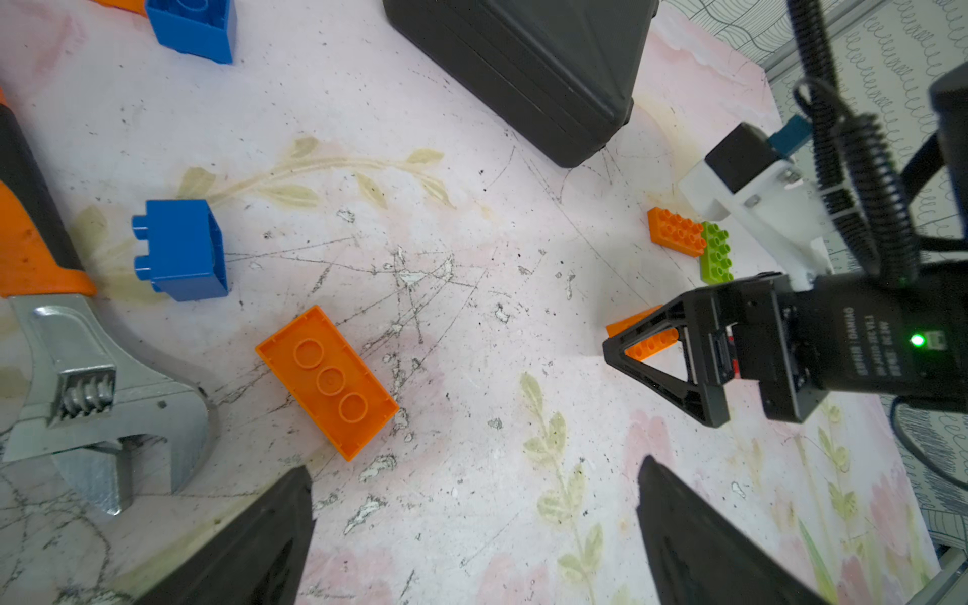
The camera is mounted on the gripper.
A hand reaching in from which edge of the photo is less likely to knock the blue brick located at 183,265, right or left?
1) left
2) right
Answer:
2
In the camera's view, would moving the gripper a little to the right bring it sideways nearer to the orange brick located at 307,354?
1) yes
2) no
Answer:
2
